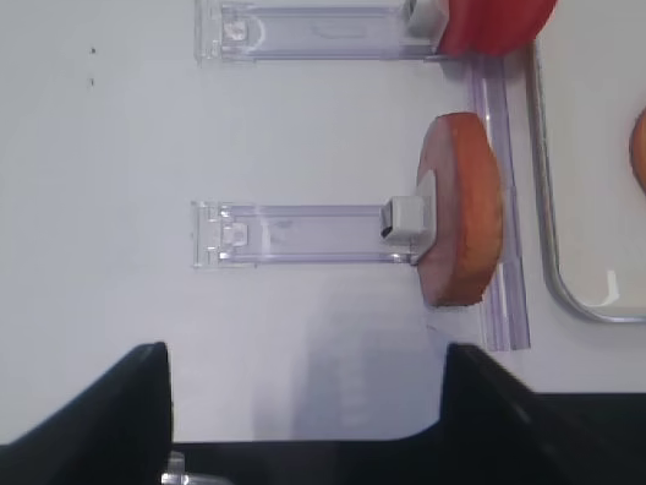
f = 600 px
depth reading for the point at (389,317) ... 341 mm
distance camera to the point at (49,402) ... 321 mm
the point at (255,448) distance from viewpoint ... 324 mm
